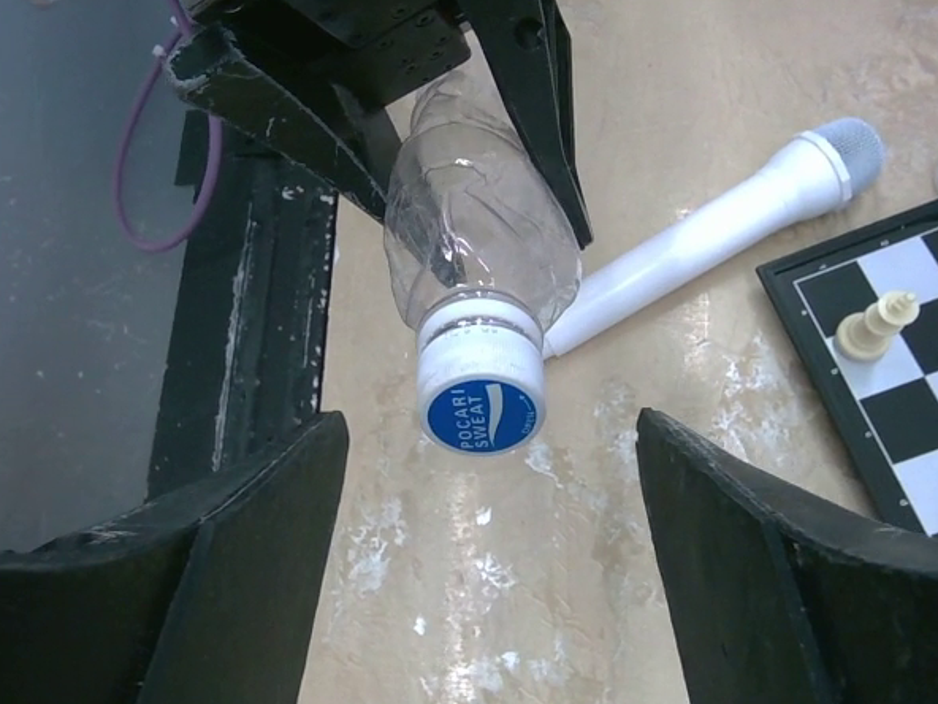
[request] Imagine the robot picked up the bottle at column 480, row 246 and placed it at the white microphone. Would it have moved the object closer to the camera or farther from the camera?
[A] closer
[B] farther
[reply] B
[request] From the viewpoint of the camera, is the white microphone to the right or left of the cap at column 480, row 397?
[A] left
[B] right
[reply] B
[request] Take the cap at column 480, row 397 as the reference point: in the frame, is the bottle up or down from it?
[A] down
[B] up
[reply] B
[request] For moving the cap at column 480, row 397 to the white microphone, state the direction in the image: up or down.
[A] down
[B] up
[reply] B
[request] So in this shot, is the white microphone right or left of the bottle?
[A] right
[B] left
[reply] A
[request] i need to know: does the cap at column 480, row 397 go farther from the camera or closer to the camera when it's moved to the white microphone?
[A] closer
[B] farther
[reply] B
